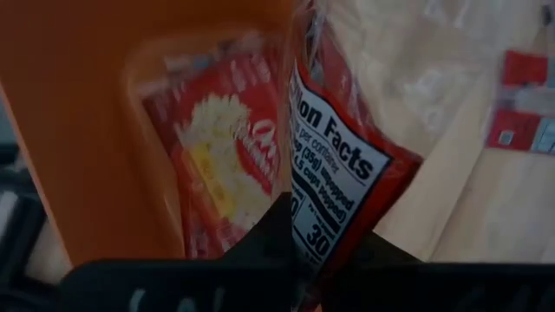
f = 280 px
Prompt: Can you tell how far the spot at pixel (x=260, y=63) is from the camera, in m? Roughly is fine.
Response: 0.22

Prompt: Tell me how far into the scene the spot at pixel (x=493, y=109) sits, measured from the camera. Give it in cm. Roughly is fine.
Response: 30

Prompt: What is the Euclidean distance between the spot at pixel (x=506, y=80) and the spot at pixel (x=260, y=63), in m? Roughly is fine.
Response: 0.27

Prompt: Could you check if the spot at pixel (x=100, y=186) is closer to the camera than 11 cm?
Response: No.

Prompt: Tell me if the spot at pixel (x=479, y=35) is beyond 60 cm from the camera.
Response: No.

